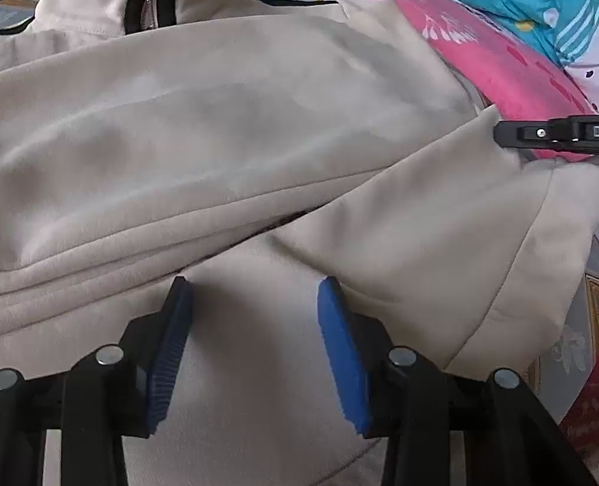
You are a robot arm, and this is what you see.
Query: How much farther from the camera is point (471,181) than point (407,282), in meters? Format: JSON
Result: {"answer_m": 0.04}
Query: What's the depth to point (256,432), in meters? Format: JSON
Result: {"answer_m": 0.11}
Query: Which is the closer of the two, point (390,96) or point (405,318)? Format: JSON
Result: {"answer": "point (405,318)"}
